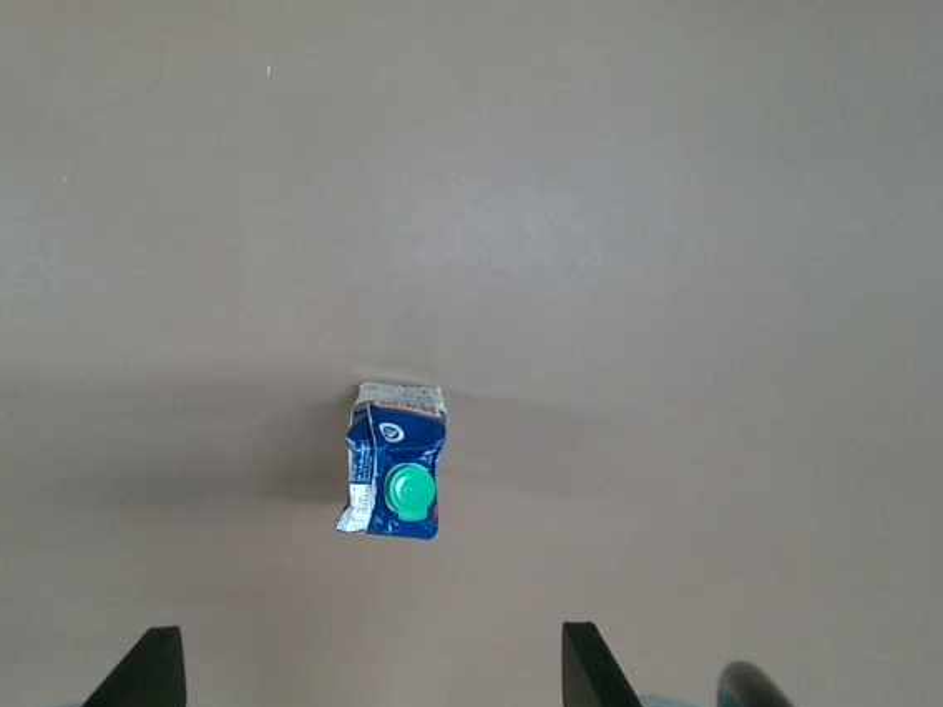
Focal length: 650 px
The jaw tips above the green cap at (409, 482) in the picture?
No.
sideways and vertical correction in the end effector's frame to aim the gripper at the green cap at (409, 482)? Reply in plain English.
Shift 9 millimeters right and 22 millimeters down.
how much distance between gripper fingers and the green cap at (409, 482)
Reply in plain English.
Something like 254 millimeters.
